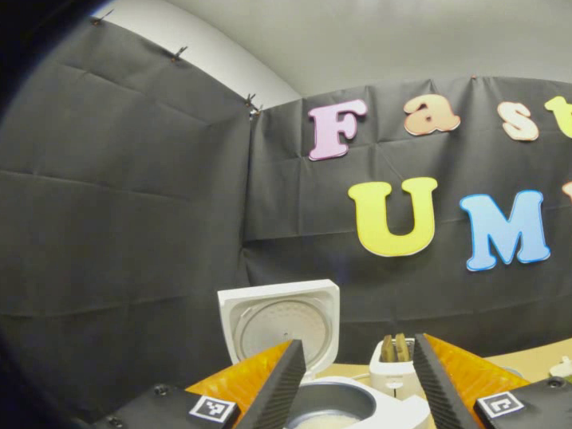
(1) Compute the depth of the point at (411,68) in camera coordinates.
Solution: 2.150 meters
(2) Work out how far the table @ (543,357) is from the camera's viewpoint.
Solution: 0.360 meters
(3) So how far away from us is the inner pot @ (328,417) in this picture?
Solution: 0.412 meters
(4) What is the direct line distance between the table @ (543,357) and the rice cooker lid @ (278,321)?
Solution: 0.874 meters
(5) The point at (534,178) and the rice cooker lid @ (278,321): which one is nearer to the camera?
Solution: the rice cooker lid @ (278,321)
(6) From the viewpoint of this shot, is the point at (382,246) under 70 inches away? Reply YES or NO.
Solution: YES
